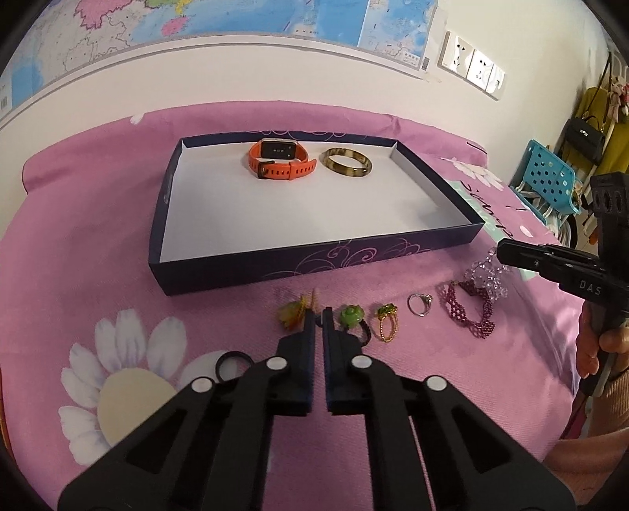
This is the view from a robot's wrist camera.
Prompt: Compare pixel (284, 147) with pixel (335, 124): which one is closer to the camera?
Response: pixel (284, 147)

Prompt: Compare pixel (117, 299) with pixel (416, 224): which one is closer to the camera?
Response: pixel (117, 299)

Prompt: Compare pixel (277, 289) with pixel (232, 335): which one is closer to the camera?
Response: pixel (232, 335)

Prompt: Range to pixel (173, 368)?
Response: 10.6 cm

